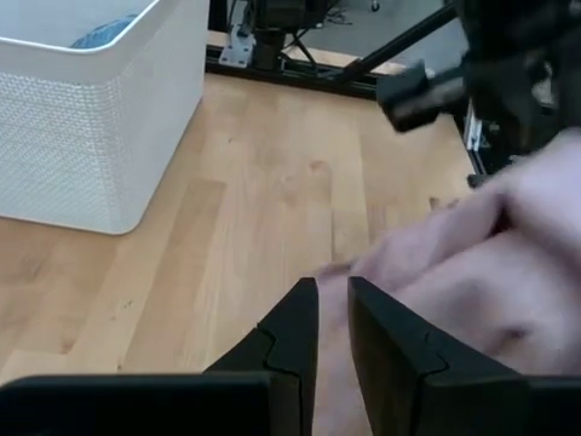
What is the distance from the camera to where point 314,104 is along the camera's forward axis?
0.688 meters

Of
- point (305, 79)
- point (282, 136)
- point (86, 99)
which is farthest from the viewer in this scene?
point (305, 79)

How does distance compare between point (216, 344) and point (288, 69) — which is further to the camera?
point (288, 69)

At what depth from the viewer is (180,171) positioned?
1.702ft

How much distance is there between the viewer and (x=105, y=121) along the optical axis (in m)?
0.314

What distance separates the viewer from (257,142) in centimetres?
58.8

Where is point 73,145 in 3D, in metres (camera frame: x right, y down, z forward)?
(-0.183, -0.061, 0.330)

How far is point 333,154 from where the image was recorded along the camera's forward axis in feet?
1.948

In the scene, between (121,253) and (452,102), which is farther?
(121,253)

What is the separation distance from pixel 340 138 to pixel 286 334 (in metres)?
0.579

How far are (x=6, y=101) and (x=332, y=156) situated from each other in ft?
1.327

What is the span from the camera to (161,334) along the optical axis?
361mm

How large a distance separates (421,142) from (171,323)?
49.2 cm

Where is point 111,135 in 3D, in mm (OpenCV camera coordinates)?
(-149, -69, 327)

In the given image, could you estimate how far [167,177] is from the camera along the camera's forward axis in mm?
508

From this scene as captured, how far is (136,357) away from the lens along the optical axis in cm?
34.3

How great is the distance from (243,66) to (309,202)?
33.8 centimetres
